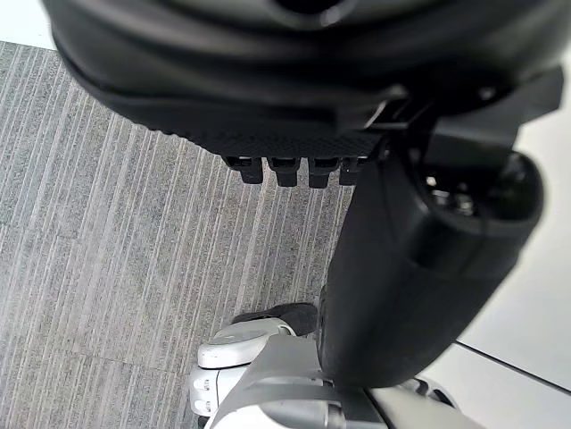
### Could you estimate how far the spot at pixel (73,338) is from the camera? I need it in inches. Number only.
21.2

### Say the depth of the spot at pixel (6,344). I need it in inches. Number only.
20.9

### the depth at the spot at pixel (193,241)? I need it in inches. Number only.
22.5

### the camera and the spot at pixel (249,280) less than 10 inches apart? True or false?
false

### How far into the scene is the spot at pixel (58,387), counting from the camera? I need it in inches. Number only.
21.0

